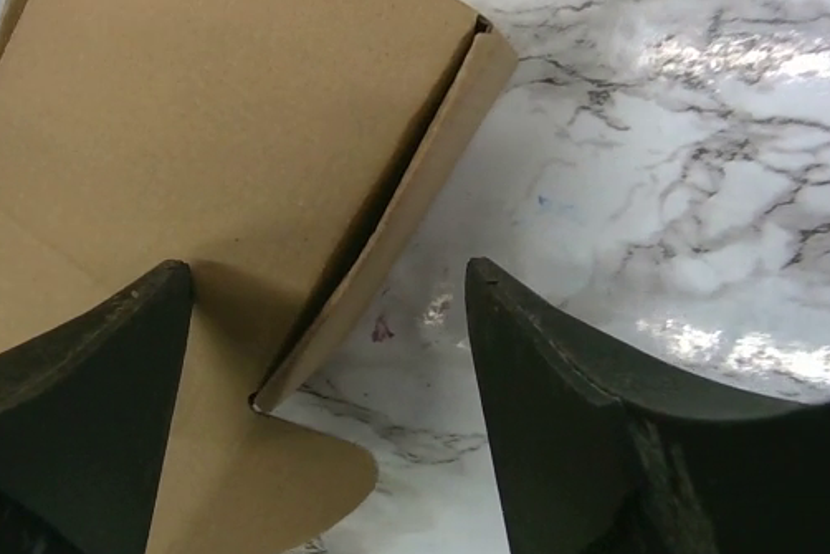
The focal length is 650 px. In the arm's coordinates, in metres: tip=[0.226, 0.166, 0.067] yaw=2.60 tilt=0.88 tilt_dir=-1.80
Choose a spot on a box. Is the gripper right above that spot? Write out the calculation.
Box: at (225, 90)
Going straight down, the gripper lands at: (326, 274)
Offset right in the image ~ -0.021 m
Offset up in the image ~ 0.042 m
Image right, in the arm's axes = (cos(yaw), sin(yaw)) = (cos(2.60), sin(2.60)) = (-0.857, 0.516)
Image up, in the arm's axes = (-sin(yaw), cos(yaw)) = (-0.516, -0.857)
Move = offset right * image right + offset up * image up = -0.021 * (-0.857, 0.516) + 0.042 * (-0.516, -0.857) = (-0.004, -0.047) m
Goal = tip + move = (0.226, 0.166) + (-0.004, -0.047) = (0.222, 0.119) m
Distance to move = sqrt((-0.004)**2 + (-0.047)**2) = 0.047 m
Lined up (within 0.02 m)? 0.047 >= 0.02, so no
